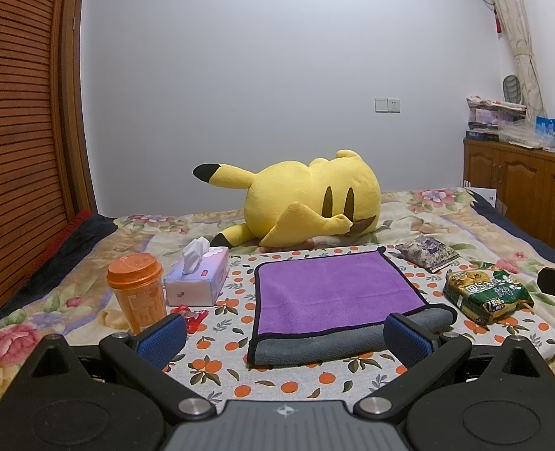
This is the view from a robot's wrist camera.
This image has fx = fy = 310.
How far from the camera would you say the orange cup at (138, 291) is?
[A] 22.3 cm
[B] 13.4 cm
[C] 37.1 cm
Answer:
[C] 37.1 cm
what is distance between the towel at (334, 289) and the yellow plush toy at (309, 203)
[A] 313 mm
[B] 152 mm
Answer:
[A] 313 mm
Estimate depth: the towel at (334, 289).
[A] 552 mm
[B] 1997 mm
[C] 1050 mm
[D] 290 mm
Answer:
[A] 552 mm
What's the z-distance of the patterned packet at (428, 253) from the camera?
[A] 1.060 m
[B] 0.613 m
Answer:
[B] 0.613 m
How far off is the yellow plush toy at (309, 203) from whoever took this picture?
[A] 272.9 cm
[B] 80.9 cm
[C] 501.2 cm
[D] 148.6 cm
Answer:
[B] 80.9 cm
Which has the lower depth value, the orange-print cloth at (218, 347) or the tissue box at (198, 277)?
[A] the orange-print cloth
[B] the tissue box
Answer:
[A] the orange-print cloth
